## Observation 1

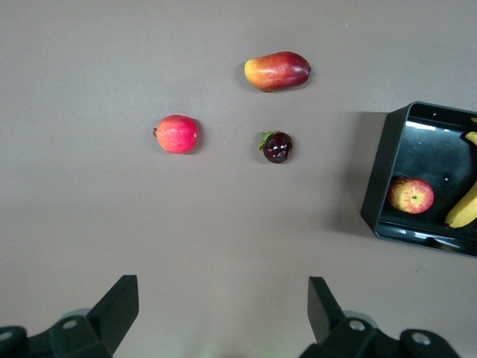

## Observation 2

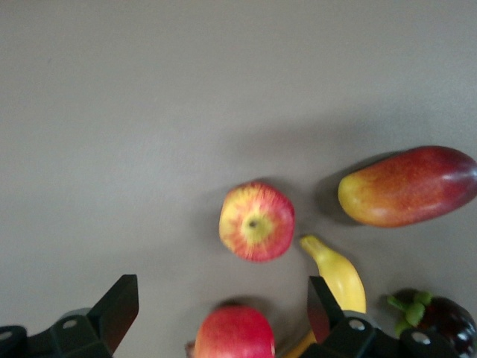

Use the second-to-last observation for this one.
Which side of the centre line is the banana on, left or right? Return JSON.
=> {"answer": "right"}
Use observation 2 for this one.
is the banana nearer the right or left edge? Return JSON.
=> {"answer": "right"}
